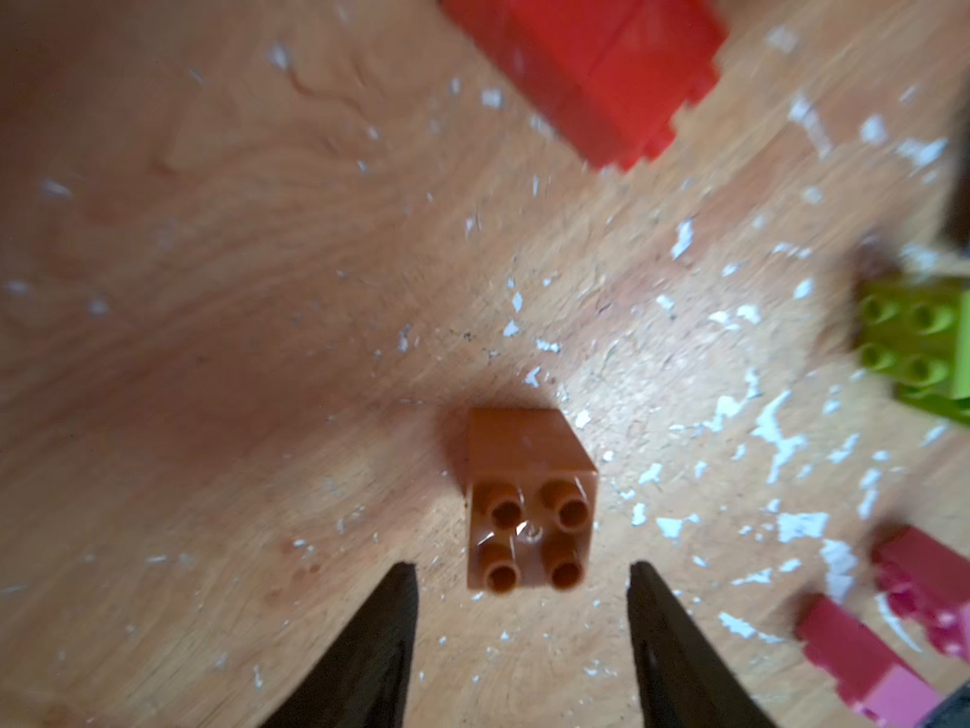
Input: Moving from the brown lego brick at [531, 494] to the studded red lego at [943, 593], does the horizontal pixel coordinate increase?
Output: Yes.
Input: In which direction, leftward or rightward from the camera, would a sideways sweep of the brown lego brick at [531, 494] bring it into contact with the studded red lego at [943, 593]?
Output: Rightward.
